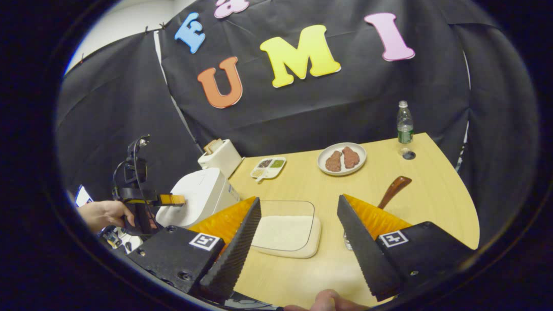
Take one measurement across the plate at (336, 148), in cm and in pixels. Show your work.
True size: about 20.6 cm
Edge pixels: (317, 162), (366, 155)
Size in pixels = sqrt((366 - 317)^2 + (162 - 155)^2) = 49 px
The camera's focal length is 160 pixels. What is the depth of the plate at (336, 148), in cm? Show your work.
Depth = focal length * true size / size in pixels = 160 * 20.6 / 49 = 67.3 cm
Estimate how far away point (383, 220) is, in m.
0.087
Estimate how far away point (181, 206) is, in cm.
35.8
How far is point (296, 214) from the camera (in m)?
0.445
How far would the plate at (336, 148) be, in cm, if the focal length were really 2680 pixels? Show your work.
Depth = focal length * true size / size in pixels = 2680 * 20.6 / 49 = 1126.7 cm
